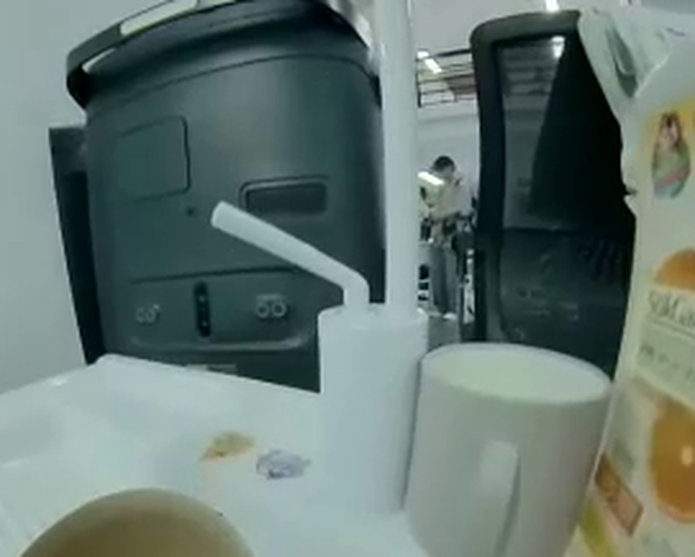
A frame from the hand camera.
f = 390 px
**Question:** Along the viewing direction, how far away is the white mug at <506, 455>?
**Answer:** 13.2 centimetres

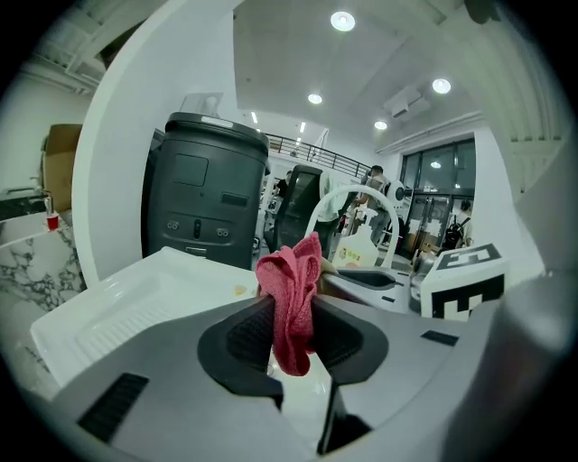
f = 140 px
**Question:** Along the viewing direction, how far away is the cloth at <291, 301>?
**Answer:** 9.9 centimetres

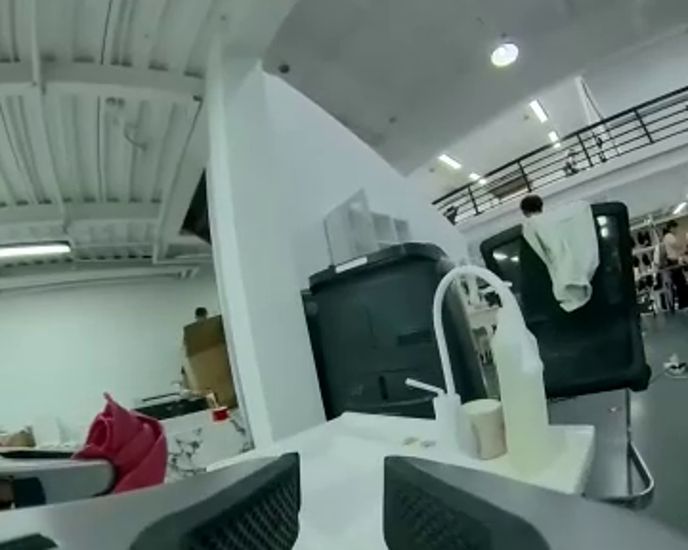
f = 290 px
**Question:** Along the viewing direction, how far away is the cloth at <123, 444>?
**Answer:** 15.7 centimetres

